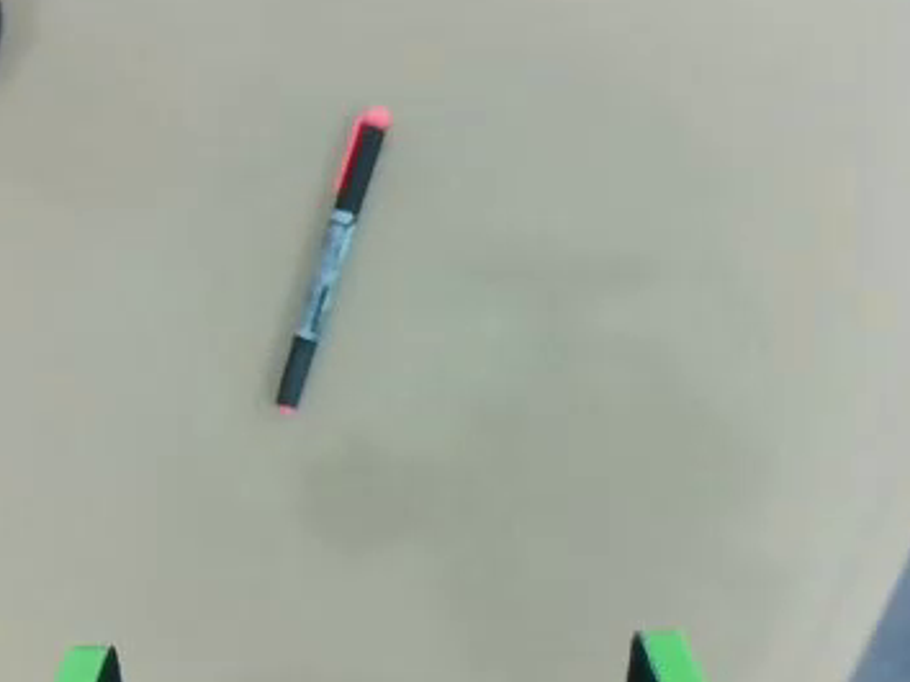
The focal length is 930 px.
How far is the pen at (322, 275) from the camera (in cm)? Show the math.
Actual span ≈ 13.3 cm
Opposite edges: (280, 409), (376, 110)
Span in the image = √((376 - 280)² + (409 - 110)²) = 314 px
Distance = focal length · actual span / span in the image = 930 · 13.3 / 314 = 39.4 cm
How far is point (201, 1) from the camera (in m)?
0.380
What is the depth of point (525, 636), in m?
0.421
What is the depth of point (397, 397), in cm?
40.5
